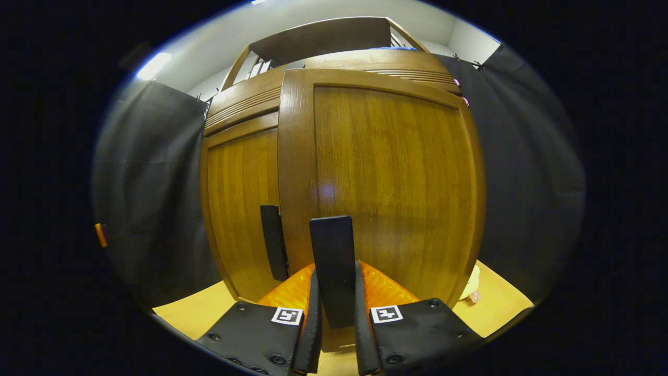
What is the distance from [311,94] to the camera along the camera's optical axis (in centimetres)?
13.9

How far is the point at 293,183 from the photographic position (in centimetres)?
14.3

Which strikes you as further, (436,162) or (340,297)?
(436,162)

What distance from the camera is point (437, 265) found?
0.173 meters

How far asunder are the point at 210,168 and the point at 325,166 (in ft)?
0.982

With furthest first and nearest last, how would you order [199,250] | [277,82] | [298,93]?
[199,250] → [277,82] → [298,93]

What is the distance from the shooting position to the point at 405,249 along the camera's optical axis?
166 millimetres

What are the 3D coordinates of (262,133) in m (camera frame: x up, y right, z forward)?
(0.118, -0.129, 0.261)

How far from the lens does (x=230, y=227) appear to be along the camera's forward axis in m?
0.281

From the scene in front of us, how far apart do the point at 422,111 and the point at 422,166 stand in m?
0.080

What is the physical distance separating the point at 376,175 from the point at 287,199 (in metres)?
0.087

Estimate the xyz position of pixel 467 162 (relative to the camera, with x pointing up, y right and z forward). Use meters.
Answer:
(0.045, 0.179, 0.171)

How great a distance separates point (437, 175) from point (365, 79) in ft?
0.484

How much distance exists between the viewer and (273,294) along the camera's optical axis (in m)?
0.081

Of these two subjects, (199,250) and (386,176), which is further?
(199,250)

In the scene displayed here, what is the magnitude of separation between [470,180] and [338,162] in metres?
0.183

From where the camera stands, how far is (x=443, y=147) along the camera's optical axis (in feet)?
0.542

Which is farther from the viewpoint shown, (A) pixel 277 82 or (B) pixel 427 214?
(A) pixel 277 82

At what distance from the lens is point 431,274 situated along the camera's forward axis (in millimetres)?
173

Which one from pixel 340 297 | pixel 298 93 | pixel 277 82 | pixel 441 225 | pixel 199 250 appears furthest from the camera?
pixel 199 250

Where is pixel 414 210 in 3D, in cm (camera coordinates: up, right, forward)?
(-2.3, 8.5, 16.4)

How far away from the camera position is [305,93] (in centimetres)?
13.8

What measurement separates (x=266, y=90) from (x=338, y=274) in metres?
0.361
